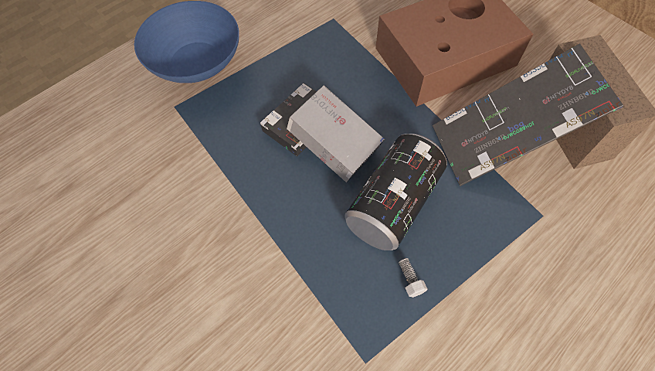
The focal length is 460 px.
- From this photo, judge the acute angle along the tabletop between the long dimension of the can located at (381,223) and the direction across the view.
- About 57°
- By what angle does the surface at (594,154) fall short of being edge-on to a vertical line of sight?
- About 0°
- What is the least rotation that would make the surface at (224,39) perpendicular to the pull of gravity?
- About 46°
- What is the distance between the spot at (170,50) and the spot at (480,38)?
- About 16.4 inches
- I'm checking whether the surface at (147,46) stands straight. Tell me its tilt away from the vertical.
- About 34°
